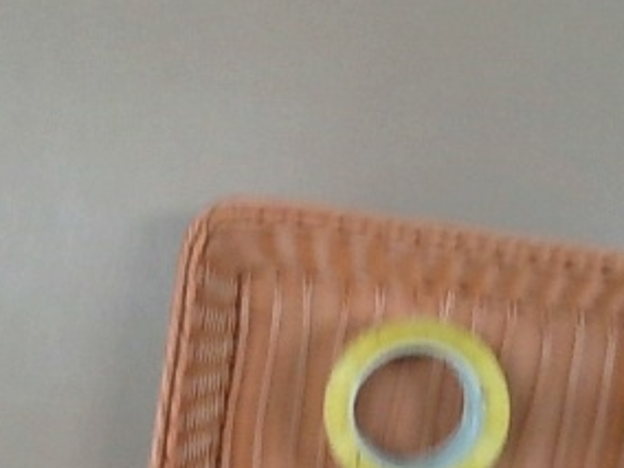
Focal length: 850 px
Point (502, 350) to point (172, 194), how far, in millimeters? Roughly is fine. 245 millimetres
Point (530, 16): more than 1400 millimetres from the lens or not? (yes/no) no
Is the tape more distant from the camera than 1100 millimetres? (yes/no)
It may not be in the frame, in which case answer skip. no
